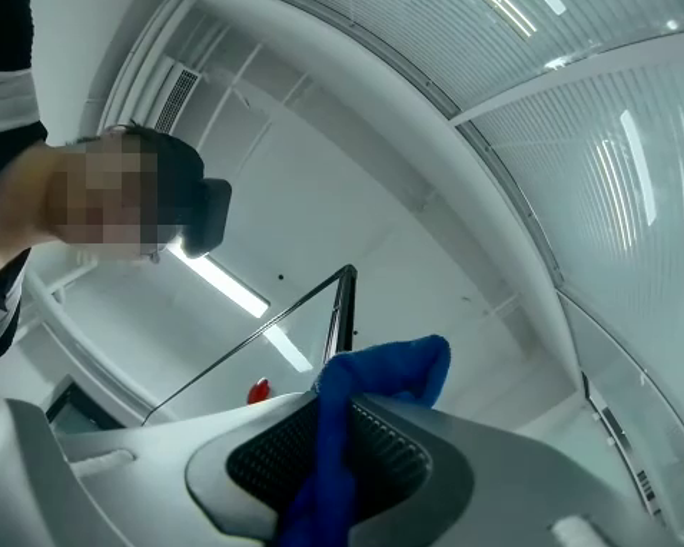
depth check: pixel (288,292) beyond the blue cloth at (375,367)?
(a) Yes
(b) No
a
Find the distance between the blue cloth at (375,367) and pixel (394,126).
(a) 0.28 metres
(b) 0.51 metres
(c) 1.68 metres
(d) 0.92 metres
c
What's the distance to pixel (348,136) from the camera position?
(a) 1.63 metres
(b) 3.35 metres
a
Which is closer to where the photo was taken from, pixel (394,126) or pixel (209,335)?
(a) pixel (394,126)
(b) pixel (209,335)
a
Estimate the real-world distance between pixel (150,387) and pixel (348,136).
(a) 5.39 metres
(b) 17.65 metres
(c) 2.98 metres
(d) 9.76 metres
c
